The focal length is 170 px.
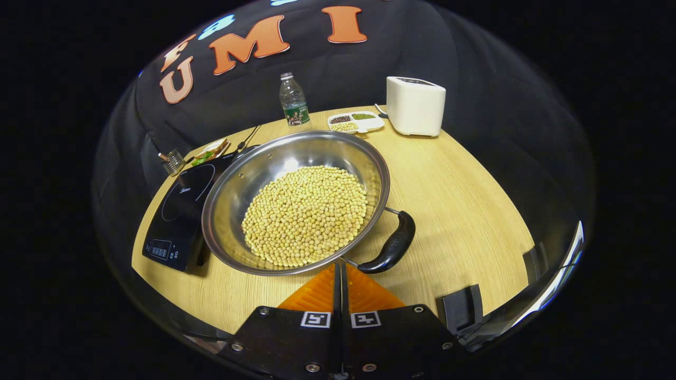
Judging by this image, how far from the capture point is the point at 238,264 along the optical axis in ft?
0.424

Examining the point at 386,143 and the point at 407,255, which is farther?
the point at 386,143

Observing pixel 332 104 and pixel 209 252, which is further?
pixel 332 104

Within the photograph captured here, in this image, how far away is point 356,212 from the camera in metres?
0.214

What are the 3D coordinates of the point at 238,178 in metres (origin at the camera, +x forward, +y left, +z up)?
(0.252, 0.170, 0.031)

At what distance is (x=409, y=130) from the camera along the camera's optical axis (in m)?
0.360

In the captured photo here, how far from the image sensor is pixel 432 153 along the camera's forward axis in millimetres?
321

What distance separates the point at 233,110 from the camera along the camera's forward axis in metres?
0.603

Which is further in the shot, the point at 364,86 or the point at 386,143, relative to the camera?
the point at 364,86

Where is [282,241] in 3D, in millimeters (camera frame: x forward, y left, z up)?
(199, 70, -68)

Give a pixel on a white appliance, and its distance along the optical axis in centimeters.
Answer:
[415,105], 30.9 centimeters

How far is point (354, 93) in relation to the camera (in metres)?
0.637

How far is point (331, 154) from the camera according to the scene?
0.277m

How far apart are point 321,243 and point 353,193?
9.1 centimetres

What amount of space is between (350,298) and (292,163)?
0.263 m

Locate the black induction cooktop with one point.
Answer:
(177, 211)

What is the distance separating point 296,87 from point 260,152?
8.84 inches

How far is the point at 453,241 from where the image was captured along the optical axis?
18.0 cm

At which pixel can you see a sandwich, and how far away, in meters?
(211, 152), 0.445 meters

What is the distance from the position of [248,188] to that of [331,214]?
0.518 ft

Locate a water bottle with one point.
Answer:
[292, 100]

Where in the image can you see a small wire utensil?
(171, 161)

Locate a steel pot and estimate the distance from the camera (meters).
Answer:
(237,184), 0.250 meters
